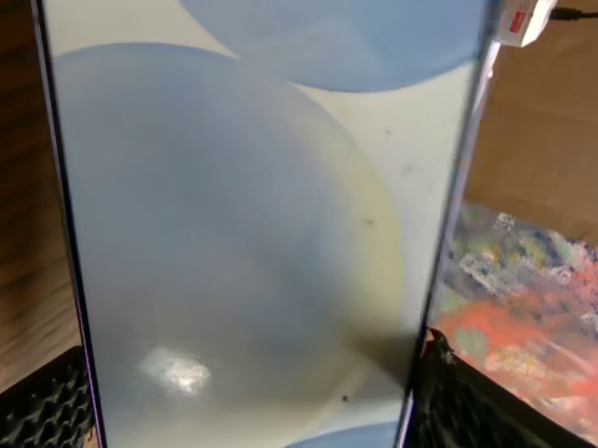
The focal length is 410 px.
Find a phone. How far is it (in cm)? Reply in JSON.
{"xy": [263, 126], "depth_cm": 6.9}
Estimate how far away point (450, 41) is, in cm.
6.4
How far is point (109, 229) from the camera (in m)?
0.077
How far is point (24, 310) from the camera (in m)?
0.114
